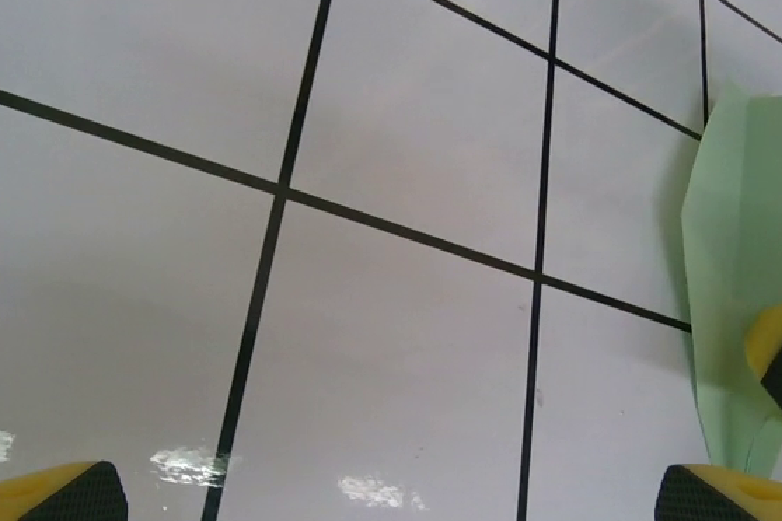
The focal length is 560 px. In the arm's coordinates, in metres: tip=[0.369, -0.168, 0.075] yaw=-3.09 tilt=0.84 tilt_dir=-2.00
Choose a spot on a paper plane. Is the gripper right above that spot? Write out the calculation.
Paper plane: pixel (764, 185)
Where the gripper would land: (277, 469)
Error right in the image ~ 0.237 m
Error up in the image ~ 0.128 m
Image right, in the arm's axes = (cos(yaw), sin(yaw)) = (cos(-3.09), sin(-3.09)) = (-0.999, -0.052)
Image up, in the arm's axes = (-sin(yaw), cos(yaw)) = (0.052, -0.999)
Move = error right * image right + error up * image up = 0.237 * (-0.999, -0.052) + 0.128 * (0.052, -0.999) = (-0.230, -0.140) m
Target = tip + move = (0.369, -0.168) + (-0.230, -0.140) = (0.139, -0.308) m
Distance to move = sqrt((-0.230)**2 + (-0.140)**2) = 0.269 m
Lined up (within 0.02 m)? 0.269 >= 0.02, so no
